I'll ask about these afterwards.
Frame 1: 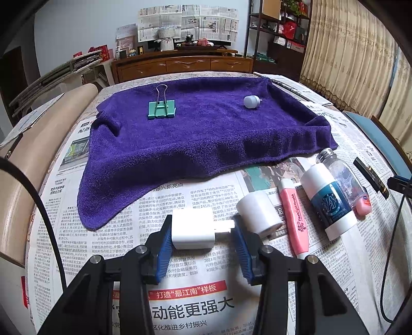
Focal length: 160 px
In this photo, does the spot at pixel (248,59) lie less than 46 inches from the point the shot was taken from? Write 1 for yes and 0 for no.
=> 0
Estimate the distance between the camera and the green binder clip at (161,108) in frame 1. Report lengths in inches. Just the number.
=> 8.7
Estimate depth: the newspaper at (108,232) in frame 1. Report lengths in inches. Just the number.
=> 4.7
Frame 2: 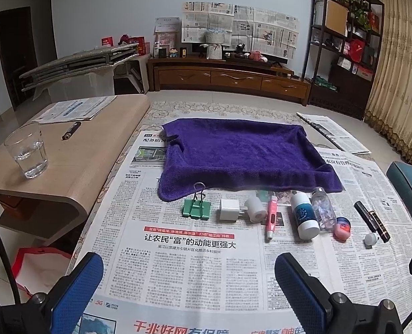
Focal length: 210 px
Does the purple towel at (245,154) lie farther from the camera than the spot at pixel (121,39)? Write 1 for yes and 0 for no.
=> 0
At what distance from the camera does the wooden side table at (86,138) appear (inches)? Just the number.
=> 16.1
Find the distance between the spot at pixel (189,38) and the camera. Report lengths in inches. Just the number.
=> 76.4
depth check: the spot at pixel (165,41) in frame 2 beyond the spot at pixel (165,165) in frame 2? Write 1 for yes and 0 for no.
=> 1
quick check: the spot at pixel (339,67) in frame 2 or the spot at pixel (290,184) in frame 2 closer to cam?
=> spot at pixel (290,184) in frame 2
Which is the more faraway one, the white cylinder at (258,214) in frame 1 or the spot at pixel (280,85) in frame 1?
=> spot at pixel (280,85) in frame 1
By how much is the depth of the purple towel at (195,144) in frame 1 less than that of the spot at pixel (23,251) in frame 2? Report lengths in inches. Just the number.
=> 9.1
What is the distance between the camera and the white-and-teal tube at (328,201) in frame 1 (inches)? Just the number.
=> 4.4
